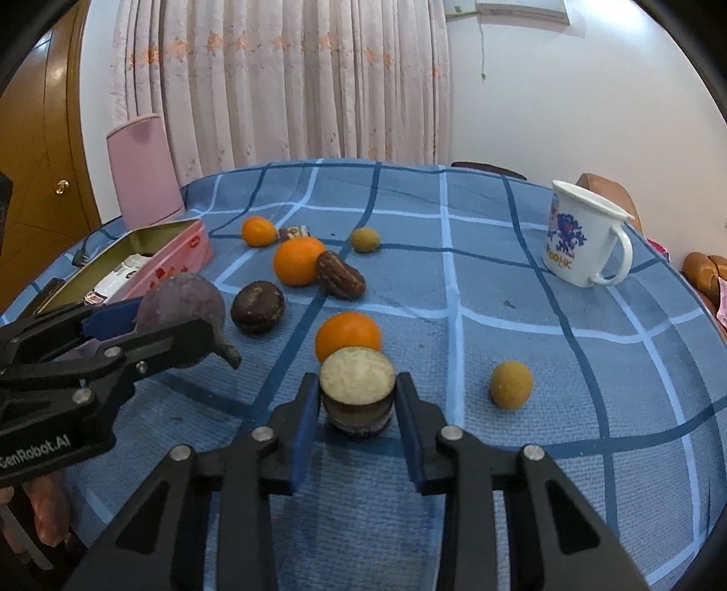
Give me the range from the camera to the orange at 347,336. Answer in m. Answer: Maybe 0.150 m.
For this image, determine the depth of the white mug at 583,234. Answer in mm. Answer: Maybe 197 mm.
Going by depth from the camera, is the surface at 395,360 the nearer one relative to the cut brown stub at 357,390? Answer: no
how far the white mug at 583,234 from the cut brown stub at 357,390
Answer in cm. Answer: They're about 26.4 cm apart.
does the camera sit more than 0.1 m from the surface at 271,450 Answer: no
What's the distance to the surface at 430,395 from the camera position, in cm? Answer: 14.5 cm or so.
